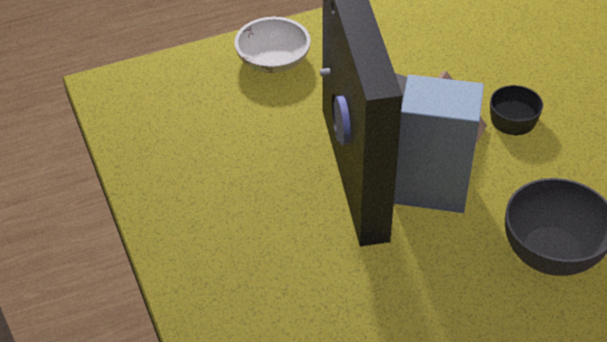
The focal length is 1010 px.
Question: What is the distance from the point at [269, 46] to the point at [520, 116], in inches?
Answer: 11.9

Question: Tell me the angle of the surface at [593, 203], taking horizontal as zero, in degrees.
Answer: 81

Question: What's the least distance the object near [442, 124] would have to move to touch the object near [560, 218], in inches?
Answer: 1.7

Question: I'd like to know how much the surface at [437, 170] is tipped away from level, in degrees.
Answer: 90

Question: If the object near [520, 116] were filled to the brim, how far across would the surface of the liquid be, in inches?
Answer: 2.1

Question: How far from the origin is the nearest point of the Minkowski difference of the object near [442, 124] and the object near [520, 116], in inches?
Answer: 2.9

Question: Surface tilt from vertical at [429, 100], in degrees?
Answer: 90

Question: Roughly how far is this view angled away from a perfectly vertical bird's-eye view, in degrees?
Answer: 43

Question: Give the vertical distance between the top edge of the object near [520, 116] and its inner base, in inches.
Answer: 0.8

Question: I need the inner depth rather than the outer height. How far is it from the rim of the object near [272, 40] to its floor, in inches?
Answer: 0.9

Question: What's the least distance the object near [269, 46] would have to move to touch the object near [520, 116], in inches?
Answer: 8.4

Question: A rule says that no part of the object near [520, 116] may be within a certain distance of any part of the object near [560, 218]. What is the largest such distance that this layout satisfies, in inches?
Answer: 4.1

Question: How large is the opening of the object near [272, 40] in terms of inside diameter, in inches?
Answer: 3.1

